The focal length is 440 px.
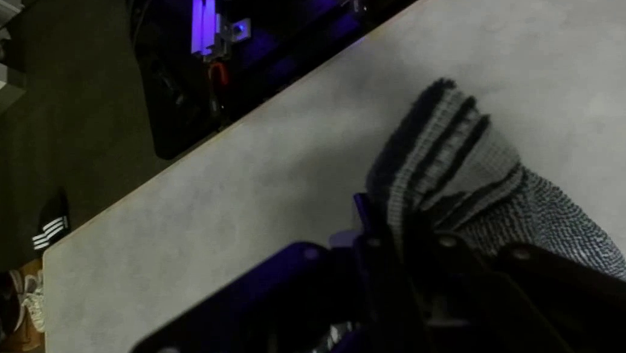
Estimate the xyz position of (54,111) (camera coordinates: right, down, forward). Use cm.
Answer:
(-143.9, -36.0, 244.2)

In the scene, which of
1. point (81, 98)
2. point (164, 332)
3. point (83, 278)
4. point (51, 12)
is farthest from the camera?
point (51, 12)

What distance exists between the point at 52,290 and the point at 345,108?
574 millimetres

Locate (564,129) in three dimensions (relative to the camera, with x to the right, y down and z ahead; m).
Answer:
(0.235, -0.044, 0.417)

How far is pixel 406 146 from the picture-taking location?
155 millimetres

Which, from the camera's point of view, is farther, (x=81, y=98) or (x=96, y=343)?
(x=81, y=98)

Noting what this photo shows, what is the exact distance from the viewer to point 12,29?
9.692 ft

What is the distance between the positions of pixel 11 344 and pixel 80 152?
3.126ft

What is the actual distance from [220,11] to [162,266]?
15.59 inches

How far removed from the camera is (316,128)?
21.80 inches

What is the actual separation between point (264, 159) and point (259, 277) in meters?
0.476

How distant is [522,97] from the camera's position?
0.443 metres

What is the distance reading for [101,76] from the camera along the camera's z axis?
2.291m

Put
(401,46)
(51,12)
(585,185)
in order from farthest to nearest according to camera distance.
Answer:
(51,12) → (401,46) → (585,185)

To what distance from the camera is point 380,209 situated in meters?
0.152

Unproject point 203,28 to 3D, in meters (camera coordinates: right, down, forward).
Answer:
(-0.171, -0.231, 0.689)

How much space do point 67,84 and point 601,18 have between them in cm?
262.2

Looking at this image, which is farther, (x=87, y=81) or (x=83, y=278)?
(x=87, y=81)

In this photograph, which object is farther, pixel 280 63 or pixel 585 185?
pixel 280 63

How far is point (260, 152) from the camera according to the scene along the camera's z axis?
1.926 feet

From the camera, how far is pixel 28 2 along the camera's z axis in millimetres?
2950

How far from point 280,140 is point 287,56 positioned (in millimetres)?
136

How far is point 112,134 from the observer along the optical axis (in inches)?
83.66
